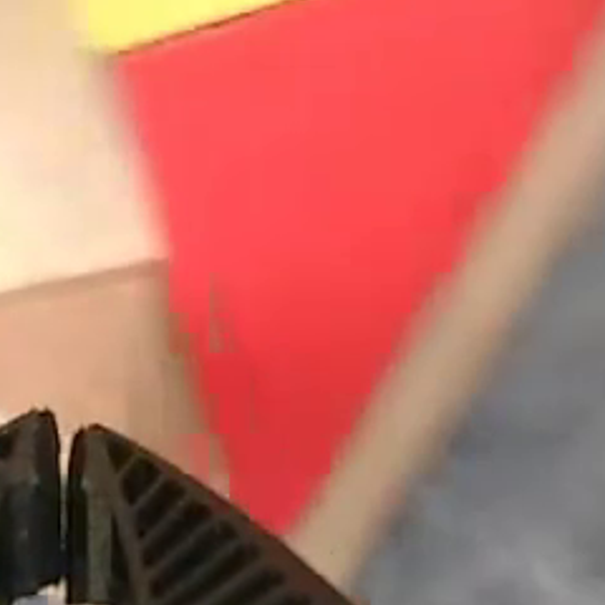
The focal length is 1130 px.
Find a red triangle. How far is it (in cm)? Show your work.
Location: (334, 132)
Edges: (191, 33), (477, 209)
Size in the image = sqrt((477 - 191)**2 + (209 - 33)**2) = 336 px
True size ~ 4.1 cm
Depth = focal length * true size / size in the image = 1130 * 4.1 / 336 = 13.8 cm
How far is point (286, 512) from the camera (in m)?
0.147
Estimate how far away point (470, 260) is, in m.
0.142
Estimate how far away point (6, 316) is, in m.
0.146
